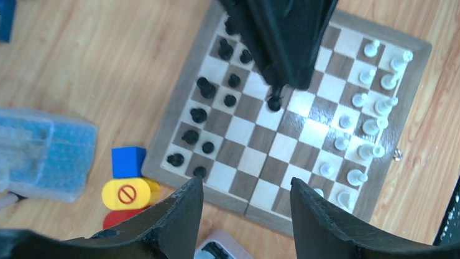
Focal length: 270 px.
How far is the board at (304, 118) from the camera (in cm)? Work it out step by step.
Real size ≈ 28.5 cm
Edges: (182, 71), (393, 152)
Size in the image = √((393 − 182)² + (152 − 71)²) = 226 px
Depth = focal length × real size ÷ size in the image = 270 × 28.5 ÷ 226 = 34.0 cm
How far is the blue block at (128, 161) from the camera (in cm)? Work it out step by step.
Real size ≈ 3.7 cm
Edges: (111, 163), (142, 161)
Size in the image = √((142 − 111)² + (163 − 161)²) = 31 px
Depth = focal length × real size ÷ size in the image = 270 × 3.7 ÷ 31 = 32.2 cm
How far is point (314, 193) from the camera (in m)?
0.12
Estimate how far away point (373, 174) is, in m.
0.33
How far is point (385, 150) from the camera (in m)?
0.33
